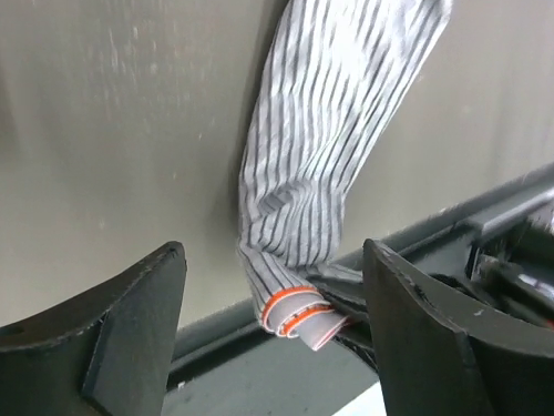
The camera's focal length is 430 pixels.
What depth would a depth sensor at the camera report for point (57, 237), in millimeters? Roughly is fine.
185mm
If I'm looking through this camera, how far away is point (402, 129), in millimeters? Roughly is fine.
317mm
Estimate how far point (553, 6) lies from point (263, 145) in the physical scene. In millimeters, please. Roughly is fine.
360mm
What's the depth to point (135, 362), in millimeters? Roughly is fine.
98mm
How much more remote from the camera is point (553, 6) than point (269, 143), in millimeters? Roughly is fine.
179mm
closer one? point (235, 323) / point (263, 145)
Point (263, 145)
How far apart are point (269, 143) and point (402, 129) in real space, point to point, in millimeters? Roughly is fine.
135mm
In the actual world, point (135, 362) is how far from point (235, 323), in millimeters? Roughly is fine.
200mm
